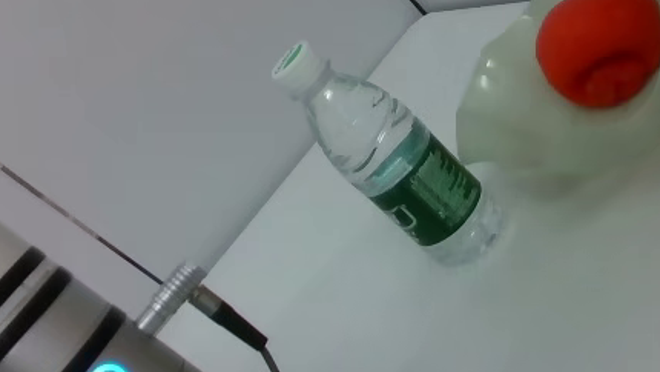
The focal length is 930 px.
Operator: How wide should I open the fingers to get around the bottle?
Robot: 59 millimeters
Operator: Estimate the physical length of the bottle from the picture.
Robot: 182 millimeters
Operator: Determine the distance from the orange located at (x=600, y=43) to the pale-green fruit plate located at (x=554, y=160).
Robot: 87 millimeters
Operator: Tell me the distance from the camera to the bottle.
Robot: 582 millimeters
